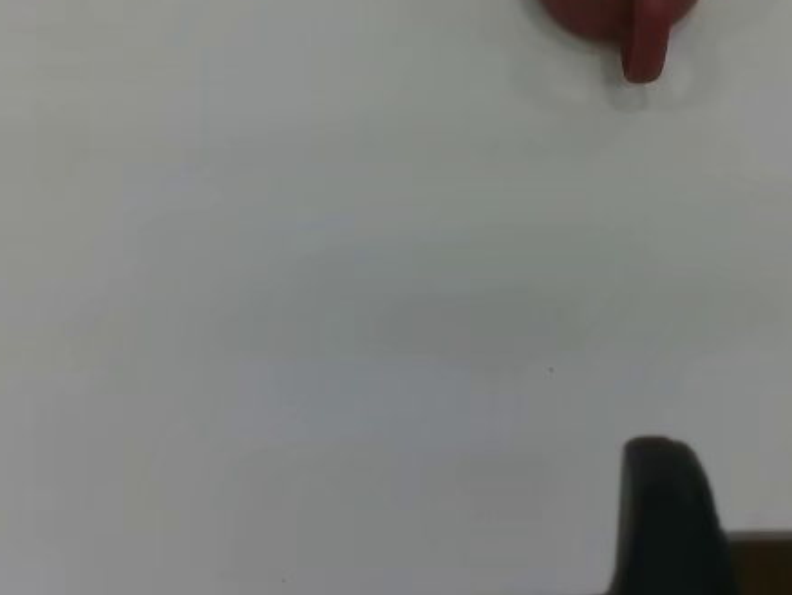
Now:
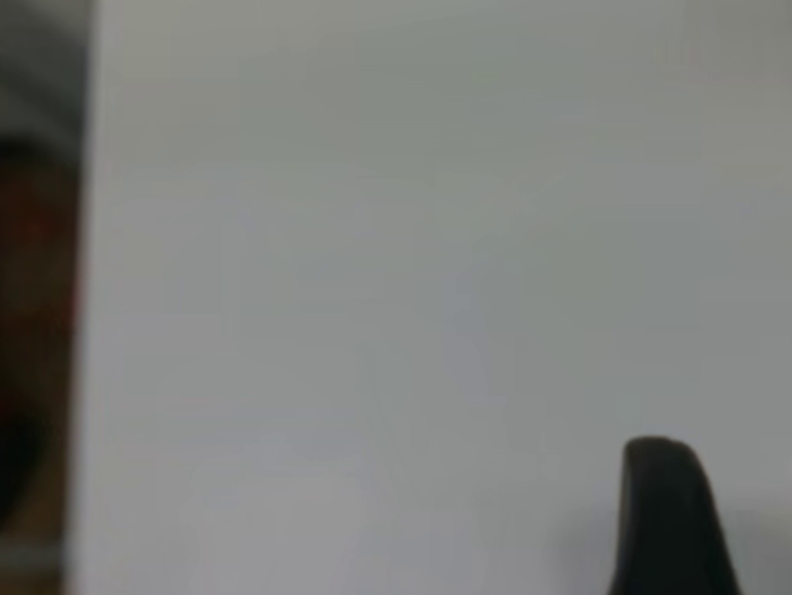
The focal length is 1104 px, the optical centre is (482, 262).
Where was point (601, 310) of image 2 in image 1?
[288, 272]
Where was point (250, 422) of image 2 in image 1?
out of view
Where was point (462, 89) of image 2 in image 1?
[172, 67]
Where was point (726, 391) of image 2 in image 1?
[402, 351]
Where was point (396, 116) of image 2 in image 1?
[102, 86]
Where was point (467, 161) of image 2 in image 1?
[169, 131]
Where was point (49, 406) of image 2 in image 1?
out of view
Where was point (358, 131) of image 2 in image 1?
[59, 95]
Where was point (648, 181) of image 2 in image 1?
[346, 161]
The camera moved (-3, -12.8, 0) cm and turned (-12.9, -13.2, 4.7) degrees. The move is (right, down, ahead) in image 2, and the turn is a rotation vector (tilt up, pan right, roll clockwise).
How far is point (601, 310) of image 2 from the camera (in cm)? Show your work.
In image 1: (288, 272)
Lens distortion: small
Corrected for the turn = (288, 272) rotated by (12.9, 13.2, -4.7) degrees = (535, 26)
Disparity in y = 26 − 310 = -284 px
Pixels from centre = 26 − 262 = -236 px
Depth = (focal length × move down − pixels from centre × move ahead) ÷ disparity = (1104 × (-12.8) − (-236) × 0) ÷ (-284) = (-14131.2 − 0) ÷ (-284) = -14131.2 ÷ (-284) = 49.8 cm
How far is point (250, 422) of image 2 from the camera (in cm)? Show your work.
In image 1: out of view, so can't triangulate
Estimated depth ≈ 53.1 cm
